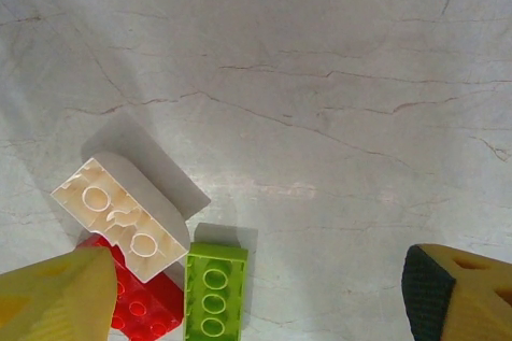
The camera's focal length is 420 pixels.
**Question:** Coming at the cream lego at (124, 216) from the same side as the green lego at (213, 294): is that the right or left in the camera image?
**Answer:** right

**Question:** Scanning the camera image from right to left, does the red lego at (142, 306) show up later than the gripper?
**Answer:** yes

**Question:** From the camera's view, would pushing the cream lego at (124, 216) on its right side make it slide toward the green lego at (213, 294)?
**Answer:** no

**Question:** Would panning the wrist camera slightly right bring the red lego at (142, 306) nearer the image centre?
**Answer:** no

